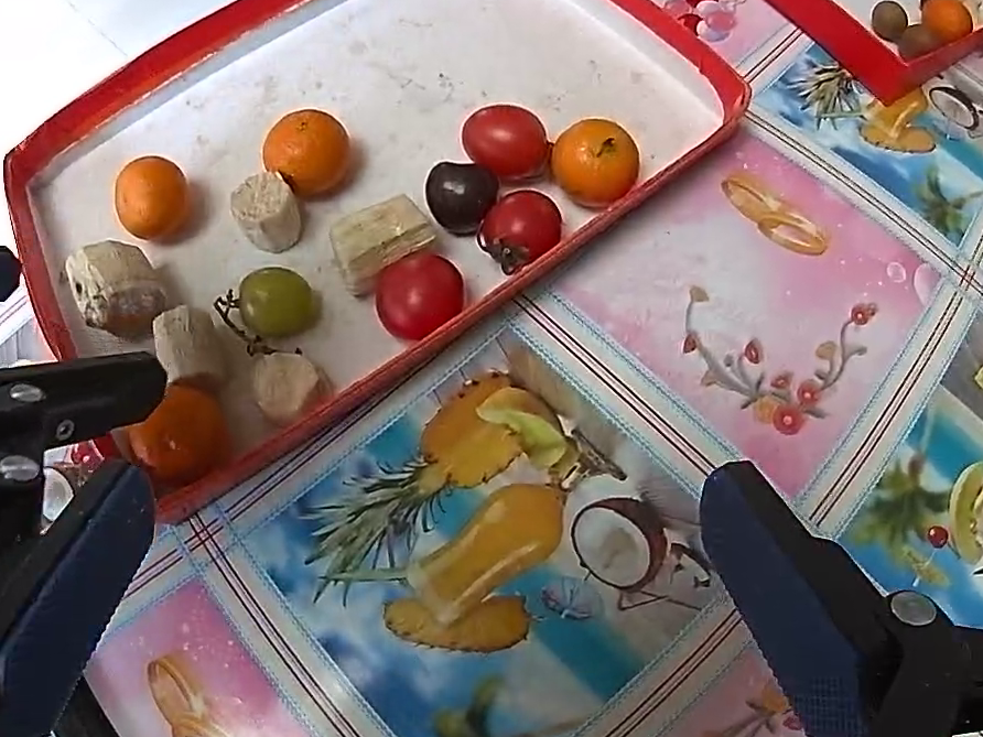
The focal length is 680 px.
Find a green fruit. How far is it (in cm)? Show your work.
Pixel: (280, 302)
Edge pixels: (241, 314), (312, 290)
Size in the image = sqrt((312 - 241)**2 + (314 - 290)**2) = 75 px
True size ~ 2.8 cm
Depth = focal length * true size / size in the image = 680 * 2.8 / 75 = 25.4 cm
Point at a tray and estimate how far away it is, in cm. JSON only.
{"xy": [463, 9], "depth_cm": 33.4}
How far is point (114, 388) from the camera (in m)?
0.143
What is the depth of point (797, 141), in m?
0.278
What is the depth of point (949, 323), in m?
0.219
